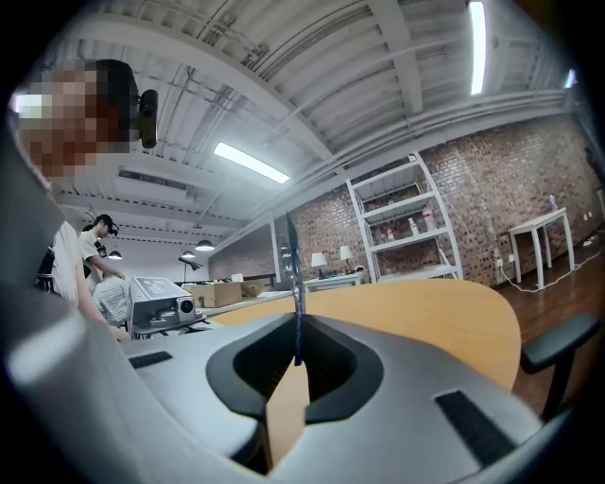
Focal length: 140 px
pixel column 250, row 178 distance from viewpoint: 2.6 meters
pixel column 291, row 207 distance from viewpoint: 3.0 meters
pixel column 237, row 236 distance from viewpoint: 4.2 meters
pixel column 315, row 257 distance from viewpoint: 1.8 meters
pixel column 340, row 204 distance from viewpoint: 2.3 meters
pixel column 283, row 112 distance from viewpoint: 1.2 meters
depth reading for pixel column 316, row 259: 1.8 meters
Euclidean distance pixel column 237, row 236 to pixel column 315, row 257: 3.2 meters
